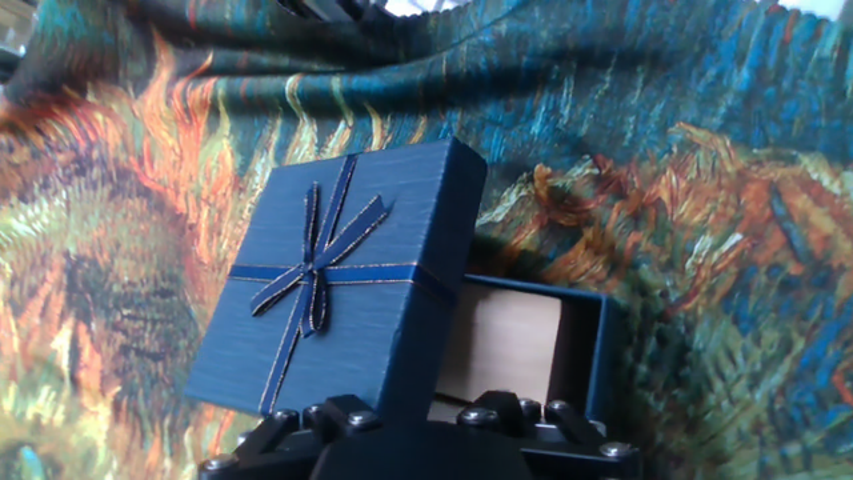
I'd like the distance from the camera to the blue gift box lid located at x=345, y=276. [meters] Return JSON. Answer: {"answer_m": 0.298}
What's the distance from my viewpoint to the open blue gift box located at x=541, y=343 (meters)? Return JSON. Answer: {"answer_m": 0.291}
